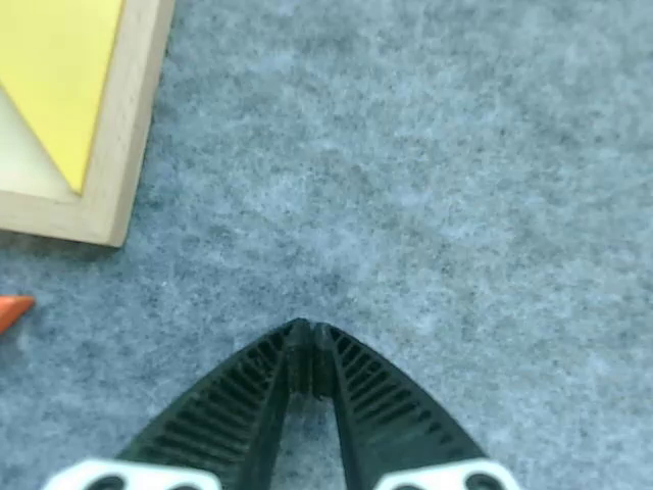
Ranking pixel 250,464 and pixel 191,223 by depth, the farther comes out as pixel 191,223.
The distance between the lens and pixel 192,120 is 0.125 meters.
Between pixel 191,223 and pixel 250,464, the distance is 0.065 meters.
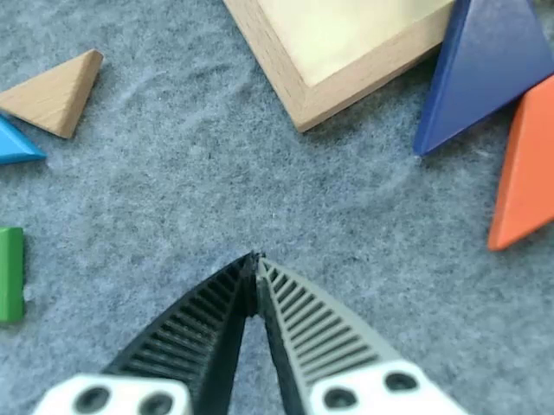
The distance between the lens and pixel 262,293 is 0.111 meters.
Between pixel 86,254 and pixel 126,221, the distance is 0.020 meters.
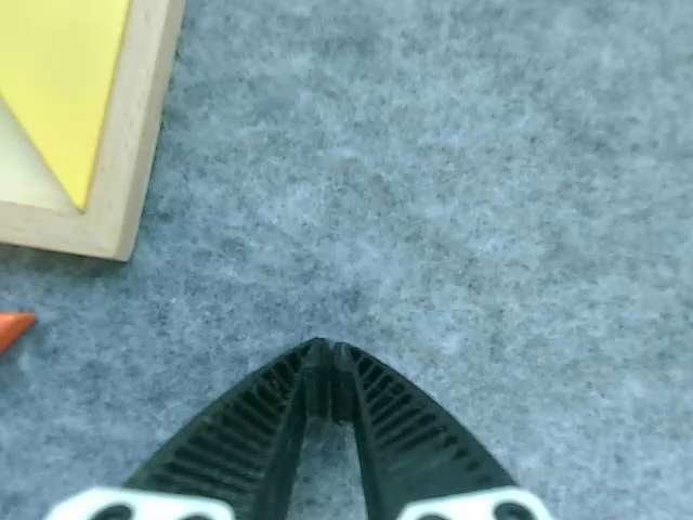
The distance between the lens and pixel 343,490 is 0.117 meters.
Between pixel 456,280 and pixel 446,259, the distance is 0.006 meters.
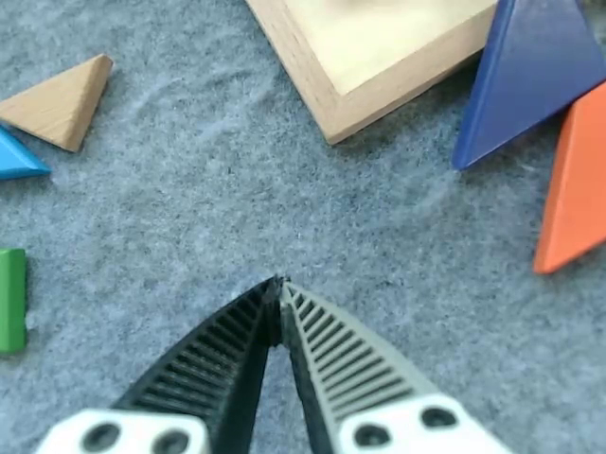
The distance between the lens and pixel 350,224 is 0.131 meters.
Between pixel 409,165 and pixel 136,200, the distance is 0.090 meters.
